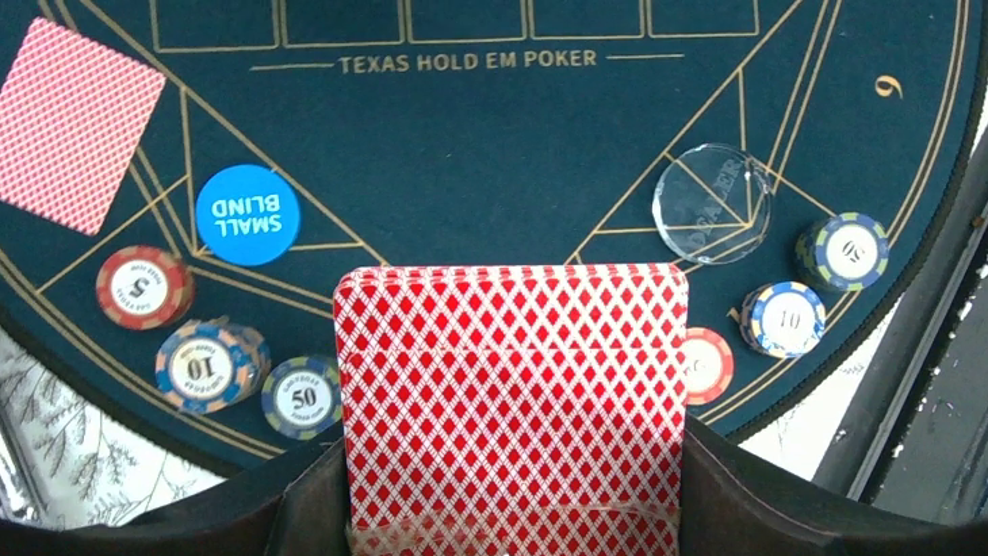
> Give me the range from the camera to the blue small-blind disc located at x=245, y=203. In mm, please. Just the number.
289
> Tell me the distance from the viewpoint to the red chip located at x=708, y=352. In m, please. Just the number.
0.300
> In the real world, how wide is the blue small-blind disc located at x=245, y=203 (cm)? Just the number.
5.1
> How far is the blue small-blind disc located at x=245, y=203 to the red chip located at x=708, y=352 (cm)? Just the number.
24.6
